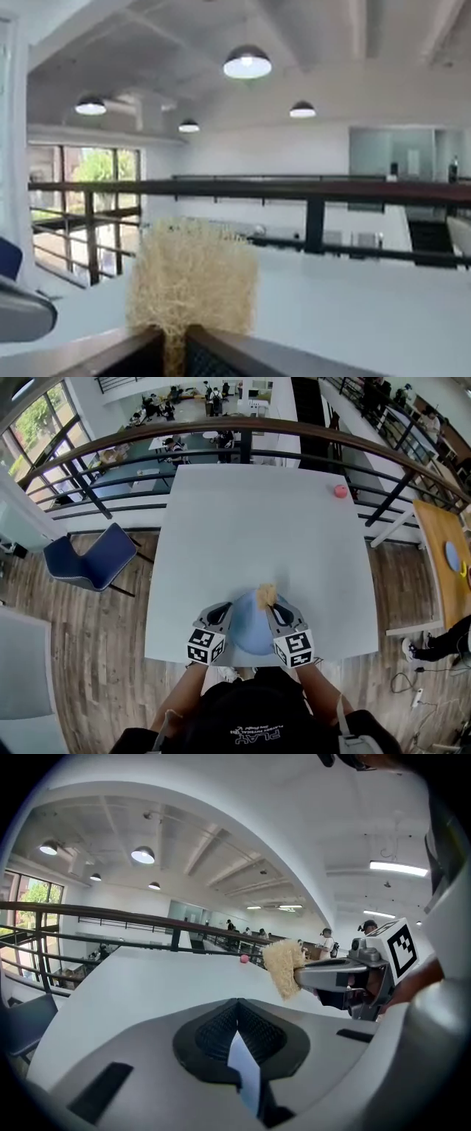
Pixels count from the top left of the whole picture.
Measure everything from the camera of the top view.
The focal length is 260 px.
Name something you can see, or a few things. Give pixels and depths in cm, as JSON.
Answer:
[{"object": "sponge", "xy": [190, 277], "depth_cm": 10.9}]

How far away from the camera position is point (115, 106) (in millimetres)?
4872

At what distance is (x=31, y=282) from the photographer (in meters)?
1.723

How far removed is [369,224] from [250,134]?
3.707 metres

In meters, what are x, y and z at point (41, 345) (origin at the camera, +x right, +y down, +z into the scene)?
(-0.293, 0.247, 0.299)

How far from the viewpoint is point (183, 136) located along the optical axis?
762.3 cm

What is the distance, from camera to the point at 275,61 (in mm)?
5809

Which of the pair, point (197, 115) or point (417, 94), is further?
point (197, 115)

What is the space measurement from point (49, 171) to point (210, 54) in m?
4.440

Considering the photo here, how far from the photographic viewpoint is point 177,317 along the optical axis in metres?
0.103

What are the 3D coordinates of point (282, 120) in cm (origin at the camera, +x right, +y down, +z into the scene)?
(119.8, -169.4, 659.8)

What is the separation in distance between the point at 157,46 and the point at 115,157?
3338 mm

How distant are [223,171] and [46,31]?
594.7cm

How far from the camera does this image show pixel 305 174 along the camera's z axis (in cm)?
666.7

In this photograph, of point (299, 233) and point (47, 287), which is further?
point (299, 233)

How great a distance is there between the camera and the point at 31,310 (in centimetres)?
12.8

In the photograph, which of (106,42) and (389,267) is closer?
(389,267)

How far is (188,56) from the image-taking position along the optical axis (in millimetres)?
5232
